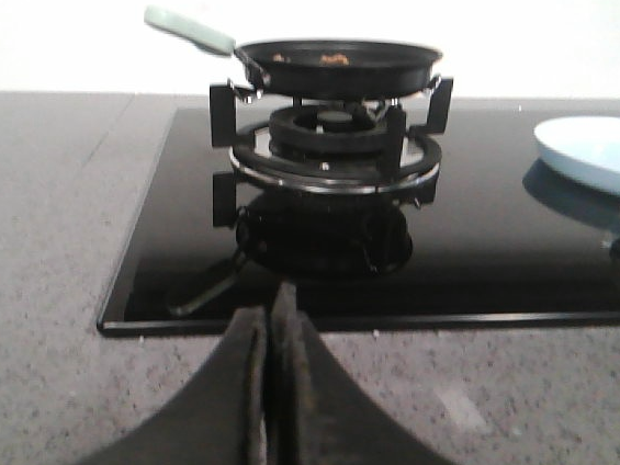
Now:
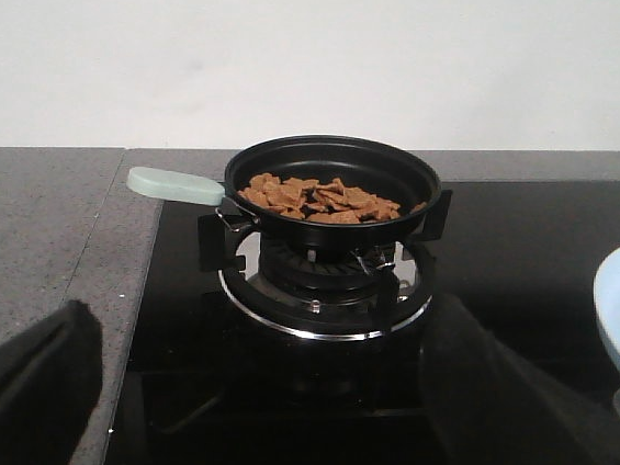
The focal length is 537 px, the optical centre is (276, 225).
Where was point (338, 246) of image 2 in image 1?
[346, 94]
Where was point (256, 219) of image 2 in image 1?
[265, 78]
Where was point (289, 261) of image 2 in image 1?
[297, 128]
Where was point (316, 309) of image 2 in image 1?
[325, 167]
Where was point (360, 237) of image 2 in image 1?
[368, 82]
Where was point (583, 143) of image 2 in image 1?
[578, 88]
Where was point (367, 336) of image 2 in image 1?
[375, 189]
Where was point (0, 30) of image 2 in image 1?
out of view
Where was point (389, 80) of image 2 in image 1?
[389, 22]
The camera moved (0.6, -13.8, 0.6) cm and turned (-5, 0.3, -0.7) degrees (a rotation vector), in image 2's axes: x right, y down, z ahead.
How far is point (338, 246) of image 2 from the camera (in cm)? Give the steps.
Match in image 1: (346, 94)
Lens distortion: small
Without the rotation = (346, 94) rotated by (5, -0.3, 0.7) degrees = (347, 44)
Disparity in y = 44 - 246 = -202 px
Pixels from centre = 44 - 225 = -181 px
Depth = (focal length × move down - pixels from centre × move ahead) / disparity = (537 × (-13.8) - (-181) × 0.6) / (-202) = (-7410.6 - (-108.6)) / (-202) = -7302 / (-202) = 36.1 cm
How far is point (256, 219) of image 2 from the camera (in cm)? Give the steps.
Match in image 1: (265, 78)
Lens distortion: small
Without the rotation = (265, 78) rotated by (5, -0.3, 0.7) degrees = (264, 26)
Disparity in y = 26 - 219 = -193 px
Pixels from centre = 26 - 225 = -199 px
Depth = (focal length × move down - pixels from centre × move ahead) / disparity = (537 × (-13.8) - (-199) × 0.6) / (-193) = (-7410.6 - (-119.4)) / (-193) = -7291.2 / (-193) = 37.8 cm
